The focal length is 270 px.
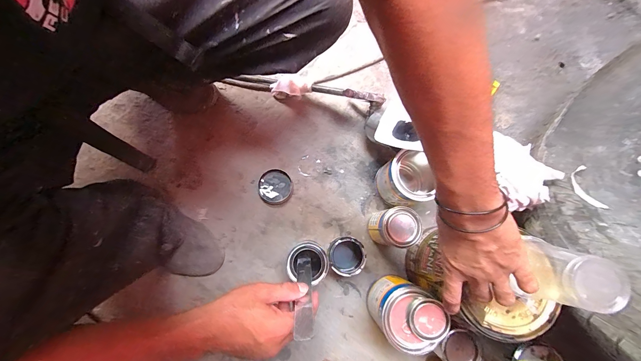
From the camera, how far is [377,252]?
1.972 feet

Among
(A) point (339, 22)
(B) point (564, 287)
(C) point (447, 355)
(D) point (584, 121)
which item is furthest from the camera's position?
(D) point (584, 121)

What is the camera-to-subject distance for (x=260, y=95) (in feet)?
2.168

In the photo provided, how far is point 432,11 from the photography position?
0.556ft

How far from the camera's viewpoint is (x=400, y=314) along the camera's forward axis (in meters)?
0.460

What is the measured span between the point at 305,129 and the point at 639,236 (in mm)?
589

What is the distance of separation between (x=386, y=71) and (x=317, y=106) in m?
0.202

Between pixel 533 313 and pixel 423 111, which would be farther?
pixel 533 313

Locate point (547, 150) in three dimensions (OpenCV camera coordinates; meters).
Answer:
(0.454, -0.059, 0.547)

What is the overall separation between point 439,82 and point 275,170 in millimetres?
472

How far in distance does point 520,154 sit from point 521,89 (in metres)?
0.328

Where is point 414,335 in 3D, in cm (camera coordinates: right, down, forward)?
(15.4, 25.3, 44.7)

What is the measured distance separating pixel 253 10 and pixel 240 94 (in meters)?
0.331

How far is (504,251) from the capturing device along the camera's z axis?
0.299m

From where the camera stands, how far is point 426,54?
0.185m

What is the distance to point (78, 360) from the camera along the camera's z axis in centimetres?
24.9

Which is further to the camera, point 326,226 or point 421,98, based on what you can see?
point 326,226

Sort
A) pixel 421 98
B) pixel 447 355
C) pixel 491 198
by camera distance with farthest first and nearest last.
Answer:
pixel 447 355
pixel 491 198
pixel 421 98

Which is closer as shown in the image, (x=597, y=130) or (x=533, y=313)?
(x=533, y=313)

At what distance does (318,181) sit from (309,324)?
0.341m

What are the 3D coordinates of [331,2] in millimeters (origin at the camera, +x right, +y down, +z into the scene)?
(14, -226, 349)

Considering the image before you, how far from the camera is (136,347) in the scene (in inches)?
10.74

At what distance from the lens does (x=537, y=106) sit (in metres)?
0.702
